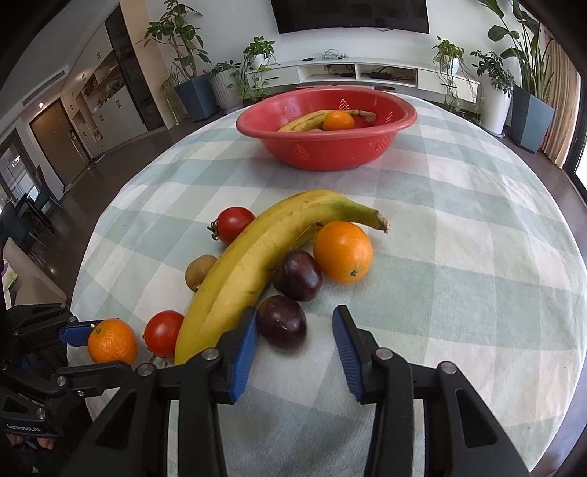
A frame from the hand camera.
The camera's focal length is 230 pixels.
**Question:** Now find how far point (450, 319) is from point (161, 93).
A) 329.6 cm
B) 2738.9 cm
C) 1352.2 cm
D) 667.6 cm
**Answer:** A

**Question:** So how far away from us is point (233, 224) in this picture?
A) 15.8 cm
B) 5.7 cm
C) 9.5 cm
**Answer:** A

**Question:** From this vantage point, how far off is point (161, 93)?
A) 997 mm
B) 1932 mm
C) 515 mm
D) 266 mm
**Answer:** B

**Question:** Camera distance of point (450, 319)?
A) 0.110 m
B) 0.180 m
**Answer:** A

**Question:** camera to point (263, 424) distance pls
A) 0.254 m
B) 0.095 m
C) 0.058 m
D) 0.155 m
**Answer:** B

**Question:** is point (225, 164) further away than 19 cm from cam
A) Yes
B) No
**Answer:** A

